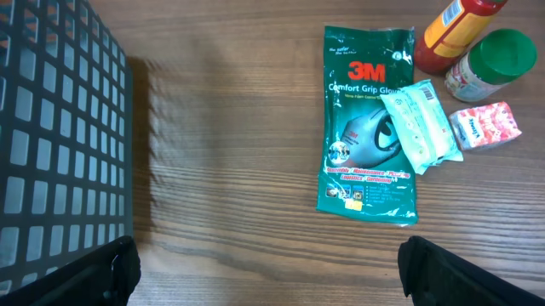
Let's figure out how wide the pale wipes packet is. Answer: 7.3 cm
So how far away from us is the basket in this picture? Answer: 25.4 cm
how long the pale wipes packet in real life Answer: 11.5 cm
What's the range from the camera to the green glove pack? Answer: 39.6 cm
